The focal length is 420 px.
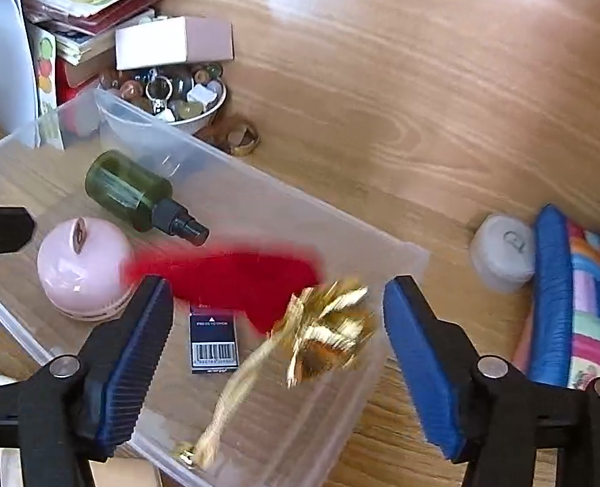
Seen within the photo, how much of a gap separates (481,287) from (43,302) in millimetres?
321

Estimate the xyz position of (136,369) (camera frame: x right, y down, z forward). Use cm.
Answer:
(-3.6, 2.9, 8.6)

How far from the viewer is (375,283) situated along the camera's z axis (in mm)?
257

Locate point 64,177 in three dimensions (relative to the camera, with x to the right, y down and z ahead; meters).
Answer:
(-0.192, -0.049, 0.301)

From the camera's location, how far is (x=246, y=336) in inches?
9.92

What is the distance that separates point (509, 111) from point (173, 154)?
249 mm

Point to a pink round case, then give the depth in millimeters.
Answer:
(81, 269), 209 millimeters

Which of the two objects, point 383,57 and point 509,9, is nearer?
point 509,9

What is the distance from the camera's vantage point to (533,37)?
235 millimetres

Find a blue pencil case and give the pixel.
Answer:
(573, 313)

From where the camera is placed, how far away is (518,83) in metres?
0.263

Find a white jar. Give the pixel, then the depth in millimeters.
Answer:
[502,249], 311 millimeters

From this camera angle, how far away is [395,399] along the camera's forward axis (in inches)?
9.65

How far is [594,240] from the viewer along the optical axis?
277 mm

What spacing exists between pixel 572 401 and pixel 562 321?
193 millimetres

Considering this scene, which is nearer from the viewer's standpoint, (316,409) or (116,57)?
(316,409)

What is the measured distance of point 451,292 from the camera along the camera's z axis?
310 mm

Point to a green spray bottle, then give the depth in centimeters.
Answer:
(129, 188), 25.9 centimeters

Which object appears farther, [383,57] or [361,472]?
[383,57]

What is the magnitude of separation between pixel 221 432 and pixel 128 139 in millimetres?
218

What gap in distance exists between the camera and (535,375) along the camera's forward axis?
8.46 inches

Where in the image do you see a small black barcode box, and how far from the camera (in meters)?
[213, 335], 0.235 meters

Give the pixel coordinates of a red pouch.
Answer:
[234,273]
